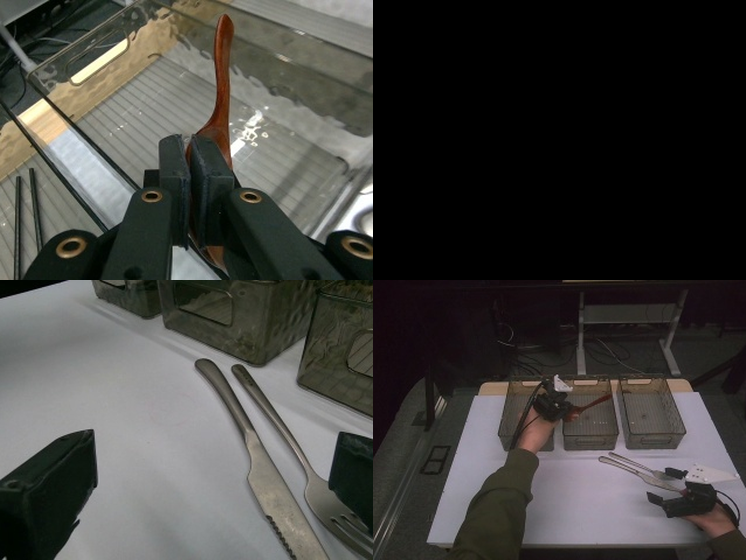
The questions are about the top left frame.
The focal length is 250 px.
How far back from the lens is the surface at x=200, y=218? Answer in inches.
Around 3 in.

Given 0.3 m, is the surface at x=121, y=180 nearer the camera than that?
yep

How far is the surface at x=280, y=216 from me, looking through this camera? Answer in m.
I'd estimate 0.07 m.

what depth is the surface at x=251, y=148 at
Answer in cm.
25 cm or so.

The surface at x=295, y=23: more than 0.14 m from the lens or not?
yep

